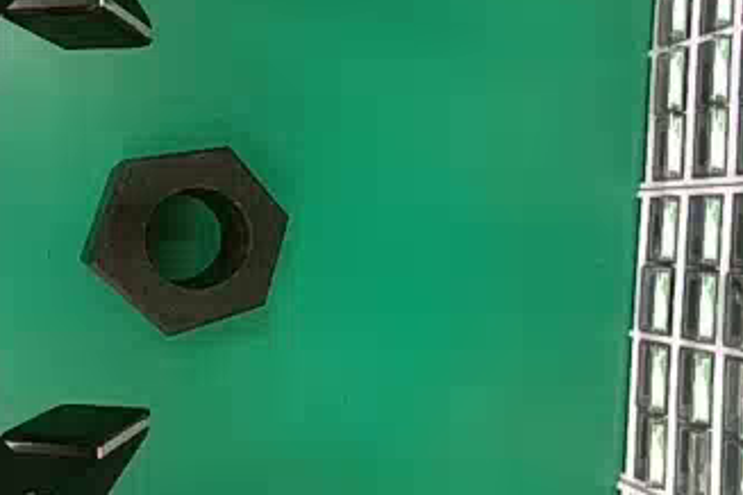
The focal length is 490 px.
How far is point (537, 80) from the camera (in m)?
0.469
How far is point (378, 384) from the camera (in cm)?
36.4
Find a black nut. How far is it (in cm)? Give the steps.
Position in the image: (121, 223)
Edges: (129, 300), (248, 169)
Span in the image = sqrt((248 - 129)**2 + (300 - 169)**2) = 177 px
True span ~ 8.5 cm
Distance = focal length * true span / span in the image = 490 * 8.5 / 177 = 23.5 cm
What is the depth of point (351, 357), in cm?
35.1
